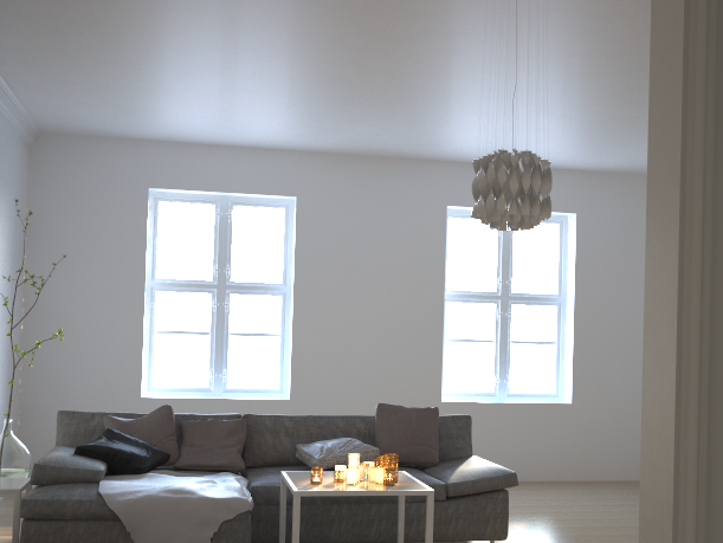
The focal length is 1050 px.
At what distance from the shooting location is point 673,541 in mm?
1841

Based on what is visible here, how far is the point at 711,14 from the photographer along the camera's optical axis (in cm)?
189

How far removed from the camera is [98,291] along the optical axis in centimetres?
865

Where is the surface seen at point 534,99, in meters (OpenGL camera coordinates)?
(1.11, 1.10, -6.72)

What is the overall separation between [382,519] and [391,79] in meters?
2.60

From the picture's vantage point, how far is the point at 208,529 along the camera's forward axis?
5.19 metres

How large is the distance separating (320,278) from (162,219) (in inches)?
55.6

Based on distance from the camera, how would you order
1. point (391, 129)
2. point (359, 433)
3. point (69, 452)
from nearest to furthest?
point (69, 452) → point (359, 433) → point (391, 129)

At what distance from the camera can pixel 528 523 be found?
7007 mm

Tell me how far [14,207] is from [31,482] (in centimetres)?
319

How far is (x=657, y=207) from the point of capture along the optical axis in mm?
1972

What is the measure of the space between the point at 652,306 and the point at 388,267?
7089mm

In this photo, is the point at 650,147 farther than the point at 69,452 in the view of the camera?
No

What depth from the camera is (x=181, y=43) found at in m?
5.79

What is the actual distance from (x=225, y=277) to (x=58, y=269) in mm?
1333

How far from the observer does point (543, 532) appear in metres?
6.67

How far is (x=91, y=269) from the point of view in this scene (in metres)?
8.66

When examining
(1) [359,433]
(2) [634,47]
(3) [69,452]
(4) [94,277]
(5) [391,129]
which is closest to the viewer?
(2) [634,47]

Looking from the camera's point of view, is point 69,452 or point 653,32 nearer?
point 653,32

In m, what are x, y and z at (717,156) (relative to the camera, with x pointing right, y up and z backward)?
(0.65, 0.21, -1.89)

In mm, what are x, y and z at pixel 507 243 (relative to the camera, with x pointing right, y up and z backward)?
(1319, 257, -9444)

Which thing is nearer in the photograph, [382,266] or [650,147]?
[650,147]

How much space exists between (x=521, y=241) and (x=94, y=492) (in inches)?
208
